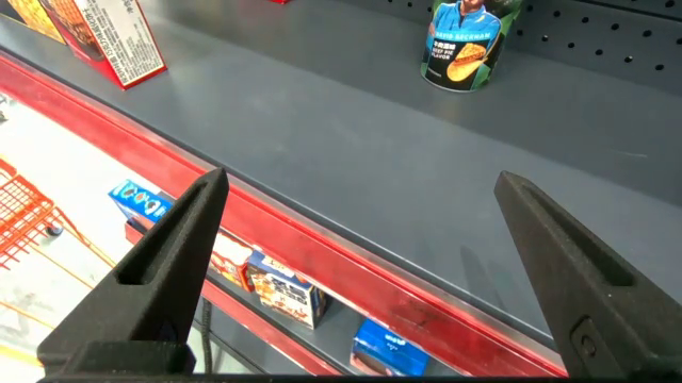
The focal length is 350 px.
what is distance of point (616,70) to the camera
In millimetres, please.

345 mm

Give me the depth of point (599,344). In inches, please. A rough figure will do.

3 in

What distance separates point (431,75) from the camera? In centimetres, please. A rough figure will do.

34 cm

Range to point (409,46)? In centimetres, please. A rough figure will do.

38 cm

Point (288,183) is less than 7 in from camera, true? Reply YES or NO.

NO

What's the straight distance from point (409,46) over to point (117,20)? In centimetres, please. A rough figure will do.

28 cm

